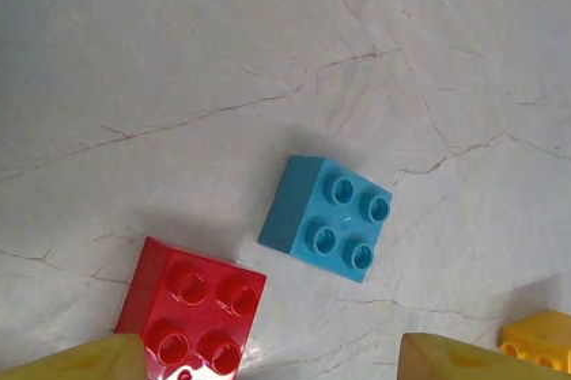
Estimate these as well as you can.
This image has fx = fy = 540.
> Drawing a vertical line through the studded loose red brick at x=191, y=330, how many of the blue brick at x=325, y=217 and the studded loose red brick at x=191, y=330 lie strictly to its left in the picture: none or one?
None.
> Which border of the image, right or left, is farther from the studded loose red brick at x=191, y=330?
Right.
